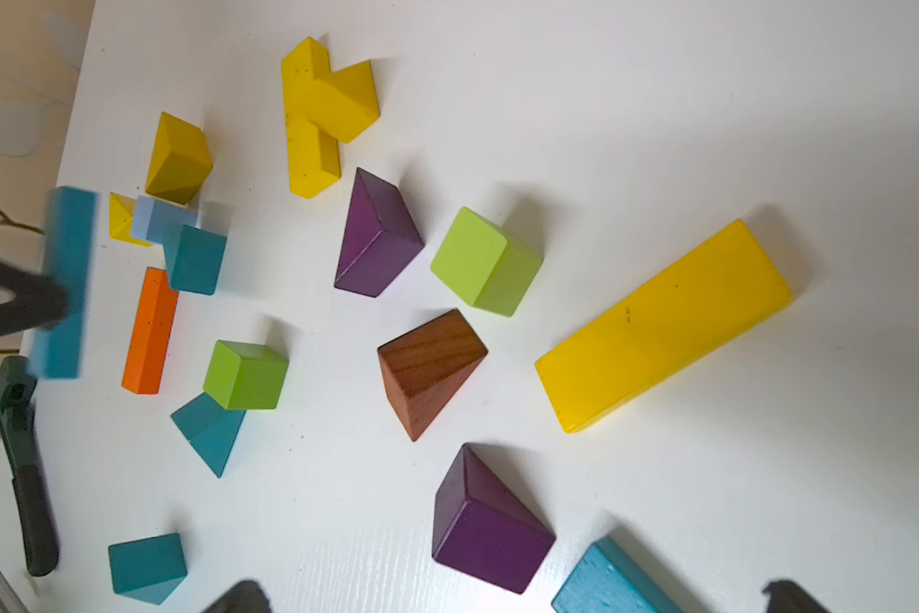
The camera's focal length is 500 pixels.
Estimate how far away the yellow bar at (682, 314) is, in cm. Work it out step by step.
Physical size ~ 8.7 cm
Edges: (551, 402), (767, 258)
Size in pixels = sqrt((767 - 551)**2 + (402 - 258)**2) = 260 px
Depth = focal length * physical size / size in pixels = 500 * 8.7 / 260 = 16.7 cm
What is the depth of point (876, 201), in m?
0.161
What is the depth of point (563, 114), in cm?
22.3
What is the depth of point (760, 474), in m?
0.168
